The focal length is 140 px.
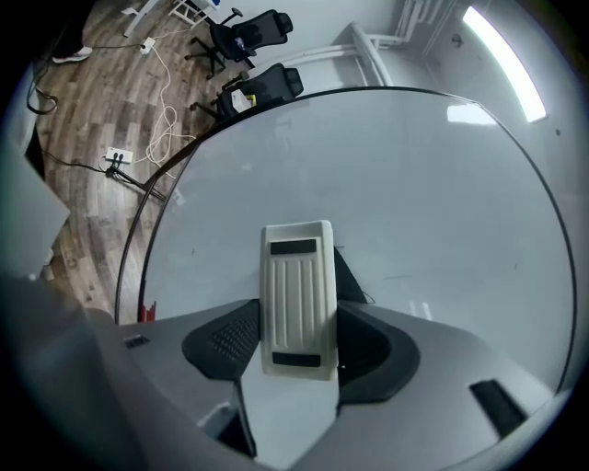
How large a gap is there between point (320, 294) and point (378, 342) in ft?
0.135

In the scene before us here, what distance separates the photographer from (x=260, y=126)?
10.79 inches

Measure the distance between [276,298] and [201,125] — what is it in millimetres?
1807

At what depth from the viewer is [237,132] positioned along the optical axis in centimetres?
30.3

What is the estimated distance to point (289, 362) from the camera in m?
0.072

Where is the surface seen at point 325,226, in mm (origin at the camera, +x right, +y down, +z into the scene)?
(17, -6, 90)

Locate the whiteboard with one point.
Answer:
(395, 155)

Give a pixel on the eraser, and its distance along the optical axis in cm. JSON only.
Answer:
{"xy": [297, 303], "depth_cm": 8.1}

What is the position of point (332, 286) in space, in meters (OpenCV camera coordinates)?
(0.021, 0.031, 0.082)

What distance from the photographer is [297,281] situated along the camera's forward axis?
85 millimetres

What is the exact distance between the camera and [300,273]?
85 mm

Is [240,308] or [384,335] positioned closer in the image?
[384,335]

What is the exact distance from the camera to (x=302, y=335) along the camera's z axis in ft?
0.247

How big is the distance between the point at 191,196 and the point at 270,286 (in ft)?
0.988

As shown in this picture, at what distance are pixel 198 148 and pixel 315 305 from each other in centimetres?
58.3

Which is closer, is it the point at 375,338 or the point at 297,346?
the point at 375,338

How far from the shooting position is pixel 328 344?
0.237 feet

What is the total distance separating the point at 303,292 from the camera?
82 mm

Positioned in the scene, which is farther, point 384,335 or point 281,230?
point 281,230
